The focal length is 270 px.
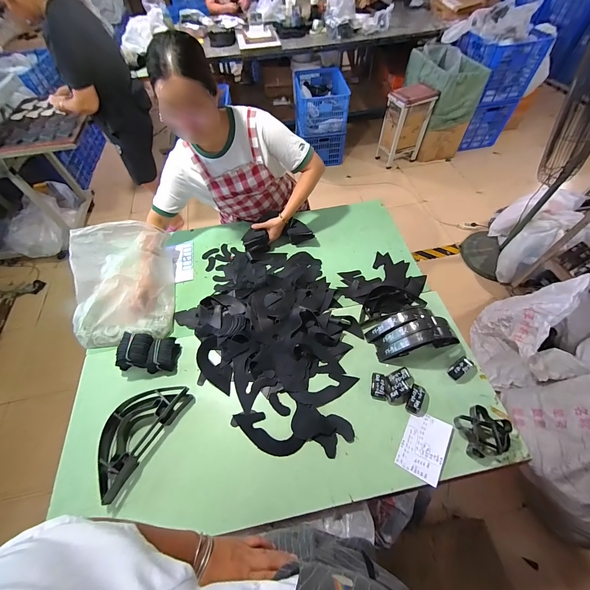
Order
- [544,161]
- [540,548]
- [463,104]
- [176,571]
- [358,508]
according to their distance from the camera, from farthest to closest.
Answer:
[463,104], [544,161], [540,548], [358,508], [176,571]

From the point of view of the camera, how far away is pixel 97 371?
80.2 centimetres

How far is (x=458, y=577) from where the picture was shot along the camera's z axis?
3.366ft

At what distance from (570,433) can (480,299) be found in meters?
0.829

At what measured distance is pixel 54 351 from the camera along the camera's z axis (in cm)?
161.9

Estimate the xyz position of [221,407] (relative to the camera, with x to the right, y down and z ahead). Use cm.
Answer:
(-20.6, 31.6, 76.7)

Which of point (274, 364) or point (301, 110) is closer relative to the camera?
point (274, 364)

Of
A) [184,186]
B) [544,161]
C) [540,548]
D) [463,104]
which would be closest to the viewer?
[184,186]

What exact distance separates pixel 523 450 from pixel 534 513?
87.2 cm

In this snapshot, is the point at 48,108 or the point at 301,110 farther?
the point at 301,110

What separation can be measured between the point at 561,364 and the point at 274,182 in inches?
59.14

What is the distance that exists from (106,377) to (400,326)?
2.889 ft

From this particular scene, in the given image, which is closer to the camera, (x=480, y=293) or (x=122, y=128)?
(x=122, y=128)

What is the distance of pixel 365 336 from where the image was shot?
0.871 m

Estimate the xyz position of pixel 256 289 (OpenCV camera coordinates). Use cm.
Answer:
(-13.1, -1.9, 92.7)

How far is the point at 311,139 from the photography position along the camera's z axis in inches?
94.55

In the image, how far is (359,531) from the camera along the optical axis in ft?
2.094

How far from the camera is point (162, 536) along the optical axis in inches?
14.60

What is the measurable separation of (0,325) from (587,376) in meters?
2.988

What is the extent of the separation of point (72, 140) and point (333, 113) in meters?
1.871

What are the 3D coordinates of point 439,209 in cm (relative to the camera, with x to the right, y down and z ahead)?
(118.9, -69.9, 223.4)

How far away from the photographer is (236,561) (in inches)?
15.73

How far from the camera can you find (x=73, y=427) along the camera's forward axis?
71.0 cm
